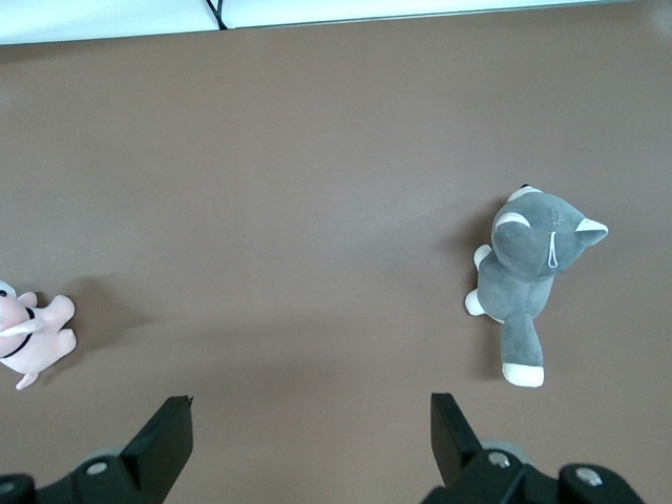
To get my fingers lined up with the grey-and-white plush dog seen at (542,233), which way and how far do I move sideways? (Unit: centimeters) 26.6 centimeters to the right.
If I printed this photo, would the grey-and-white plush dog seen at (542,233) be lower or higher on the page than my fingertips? Higher.
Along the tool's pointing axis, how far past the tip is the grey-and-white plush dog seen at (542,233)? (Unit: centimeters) 34.1 centimeters.
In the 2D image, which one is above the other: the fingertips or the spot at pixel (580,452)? The fingertips.
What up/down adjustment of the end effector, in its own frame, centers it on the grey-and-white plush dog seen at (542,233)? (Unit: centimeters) 4.5 centimeters up.
